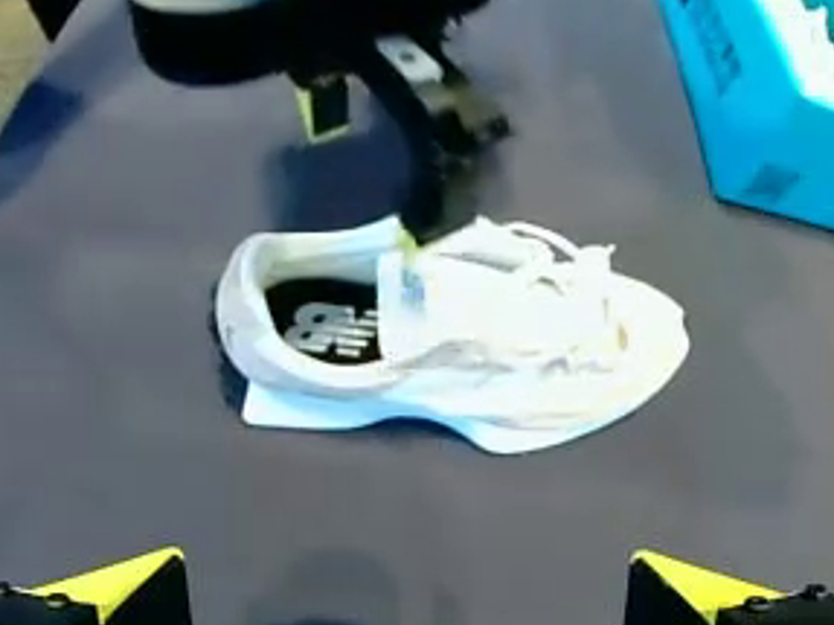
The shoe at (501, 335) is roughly 0.105 meters across.
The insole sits 0.353 meters from the camera.
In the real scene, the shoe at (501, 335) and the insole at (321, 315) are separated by 0.111 meters, point to point.
